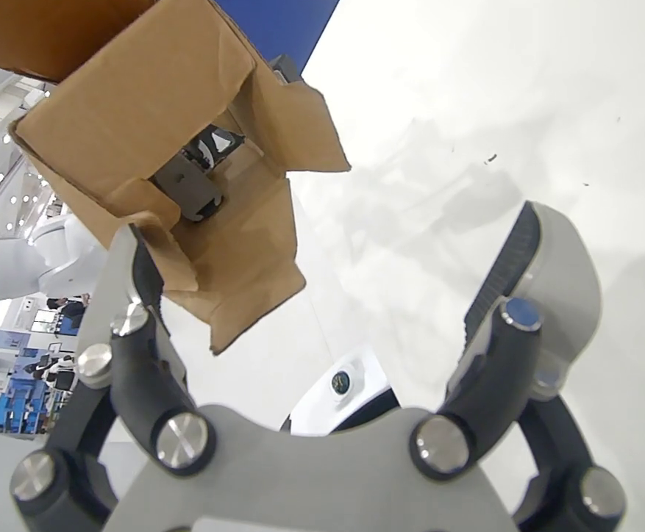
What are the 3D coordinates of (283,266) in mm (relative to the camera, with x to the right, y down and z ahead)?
(-14, 0, 142)

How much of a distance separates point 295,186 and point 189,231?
40.5 cm

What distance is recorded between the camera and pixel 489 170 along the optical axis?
29.4cm

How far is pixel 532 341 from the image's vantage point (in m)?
0.072

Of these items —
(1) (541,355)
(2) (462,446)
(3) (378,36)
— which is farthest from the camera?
(3) (378,36)

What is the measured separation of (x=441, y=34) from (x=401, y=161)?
151 mm

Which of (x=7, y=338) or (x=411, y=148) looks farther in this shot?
(x=7, y=338)

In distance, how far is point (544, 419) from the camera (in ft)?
0.267

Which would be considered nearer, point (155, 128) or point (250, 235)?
point (155, 128)

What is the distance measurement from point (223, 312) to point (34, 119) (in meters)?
0.098

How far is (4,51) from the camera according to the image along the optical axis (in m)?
0.105

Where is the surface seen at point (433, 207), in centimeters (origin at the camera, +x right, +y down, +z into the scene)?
(10.8, -5.6, 33.4)

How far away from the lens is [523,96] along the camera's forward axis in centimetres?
27.7

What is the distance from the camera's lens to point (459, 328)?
0.977ft

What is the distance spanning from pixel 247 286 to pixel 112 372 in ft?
0.231

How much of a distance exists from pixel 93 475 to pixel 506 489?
0.265m

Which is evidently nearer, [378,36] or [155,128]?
[155,128]

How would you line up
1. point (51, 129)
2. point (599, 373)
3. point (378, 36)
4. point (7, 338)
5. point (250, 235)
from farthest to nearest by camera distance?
point (7, 338) → point (378, 36) → point (599, 373) → point (250, 235) → point (51, 129)

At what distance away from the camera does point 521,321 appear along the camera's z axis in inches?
2.93

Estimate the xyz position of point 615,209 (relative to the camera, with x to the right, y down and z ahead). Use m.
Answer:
(0.185, -0.035, 0.222)

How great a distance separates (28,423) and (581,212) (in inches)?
250.78

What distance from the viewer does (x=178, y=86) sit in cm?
11.2

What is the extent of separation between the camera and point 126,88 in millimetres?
107
